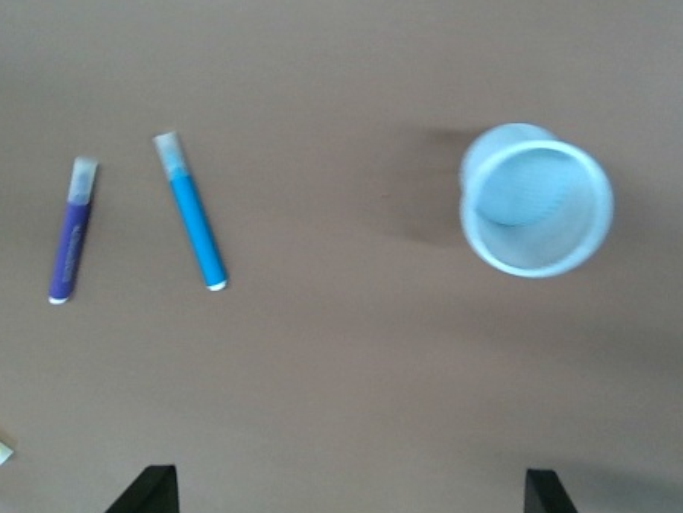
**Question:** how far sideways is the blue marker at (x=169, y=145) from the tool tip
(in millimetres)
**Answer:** Best guess: 165 mm to the left.

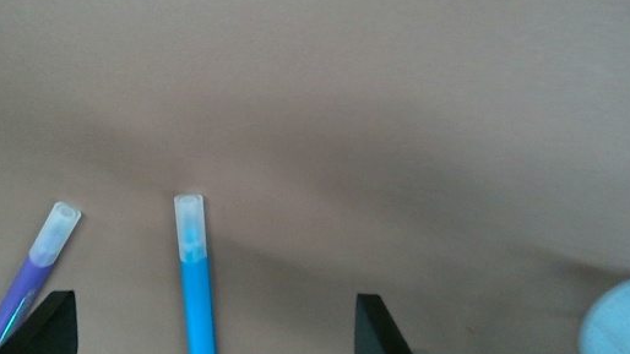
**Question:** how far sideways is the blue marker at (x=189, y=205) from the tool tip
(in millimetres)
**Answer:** Best guess: 23 mm to the left.

